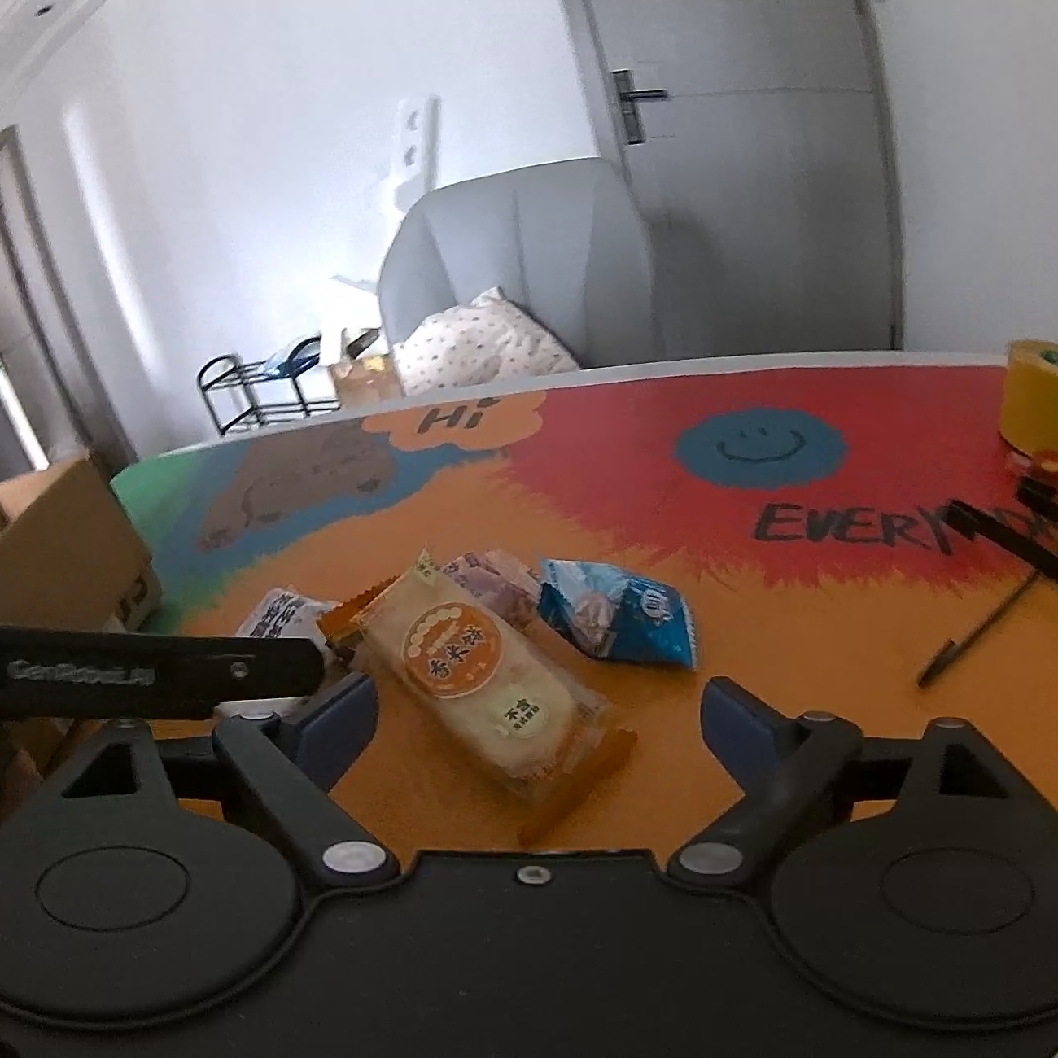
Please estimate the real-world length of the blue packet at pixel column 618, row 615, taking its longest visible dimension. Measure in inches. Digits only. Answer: 2.1
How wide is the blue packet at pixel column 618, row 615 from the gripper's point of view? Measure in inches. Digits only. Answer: 1.2
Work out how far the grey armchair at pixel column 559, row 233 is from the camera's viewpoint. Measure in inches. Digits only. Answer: 35.0
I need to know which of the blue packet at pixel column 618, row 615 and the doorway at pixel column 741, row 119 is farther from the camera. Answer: doorway
